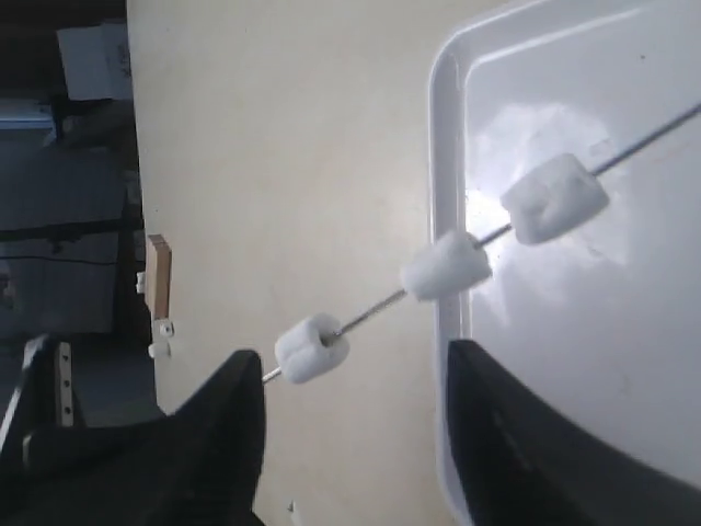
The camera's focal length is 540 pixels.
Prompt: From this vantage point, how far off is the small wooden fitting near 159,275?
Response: Approx. 0.755 metres

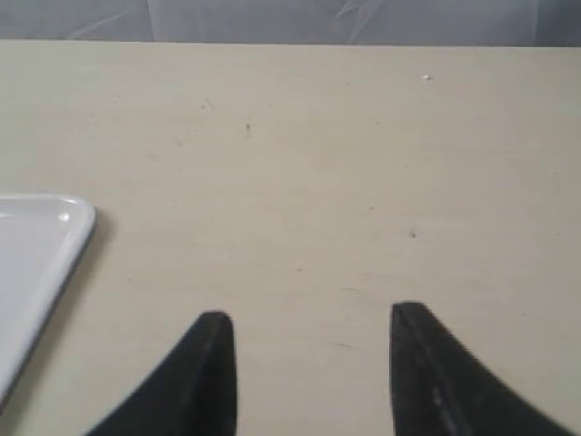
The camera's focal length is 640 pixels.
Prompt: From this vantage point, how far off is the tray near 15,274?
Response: Approx. 0.390 metres

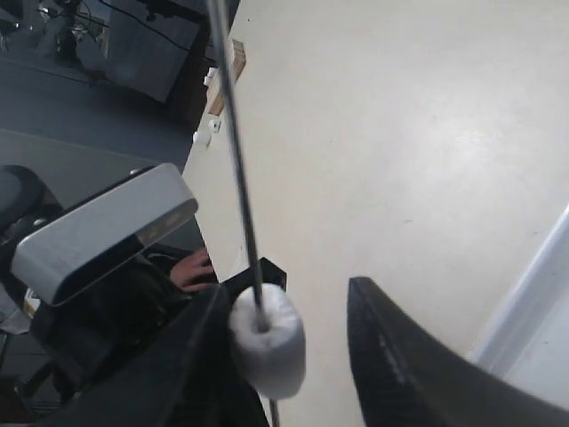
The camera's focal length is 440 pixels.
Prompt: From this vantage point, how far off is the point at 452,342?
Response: Approx. 0.247 metres

